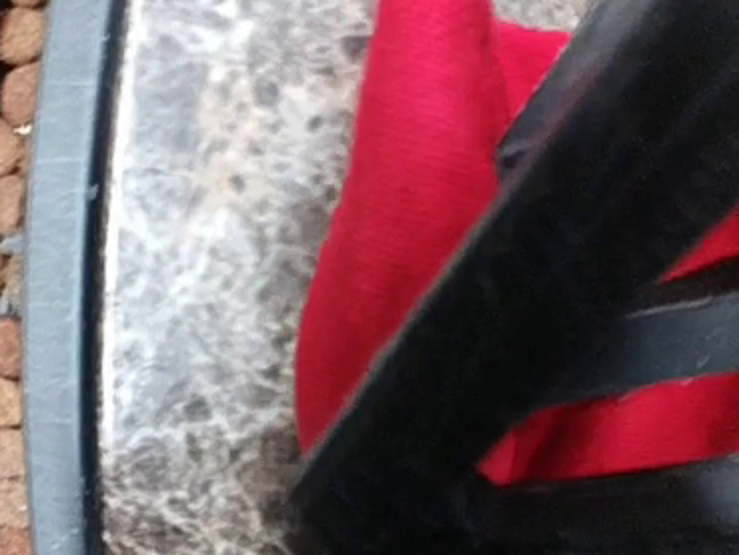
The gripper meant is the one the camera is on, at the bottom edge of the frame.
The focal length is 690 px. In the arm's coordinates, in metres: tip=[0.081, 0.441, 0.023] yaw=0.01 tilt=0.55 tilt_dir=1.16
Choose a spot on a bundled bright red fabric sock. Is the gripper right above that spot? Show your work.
Bundled bright red fabric sock: pixel (451, 73)
Where the gripper would land: (380, 509)
Offset right in the picture ≈ 0.005 m
Offset up in the picture ≈ 0.057 m
Picture right, in the arm's axes = (cos(yaw), sin(yaw)) = (cos(0.01), sin(0.01)) = (1.000, 0.010)
Picture up, in the arm's axes = (-sin(yaw), cos(yaw)) = (-0.010, 1.000)
Move = offset right × picture right + offset up × picture up = 0.005 × (1.000, 0.010) + 0.057 × (-0.010, 1.000) = (0.004, 0.057) m
Target = tip + move = (0.081, 0.441) + (0.004, 0.057) = (0.085, 0.498) m
Length of the move = √(0.004² + 0.057²) = 0.057 m
Lined up (within 0.02 m)? 0.057 ≥ 0.02, so no
